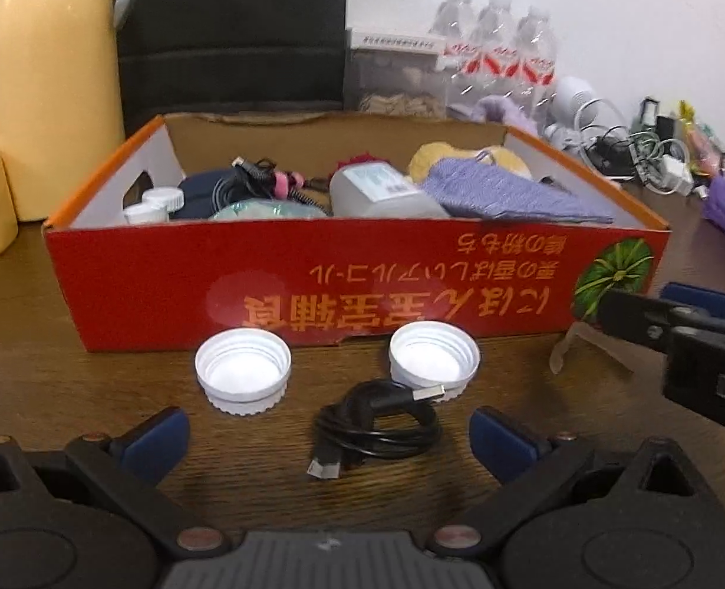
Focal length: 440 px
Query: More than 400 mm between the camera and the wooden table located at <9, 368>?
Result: No.
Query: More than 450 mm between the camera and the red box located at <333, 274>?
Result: No.
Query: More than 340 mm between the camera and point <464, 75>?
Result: Yes.
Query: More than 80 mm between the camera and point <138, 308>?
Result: Yes.
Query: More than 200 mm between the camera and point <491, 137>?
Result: Yes.
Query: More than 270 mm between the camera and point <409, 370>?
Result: No.
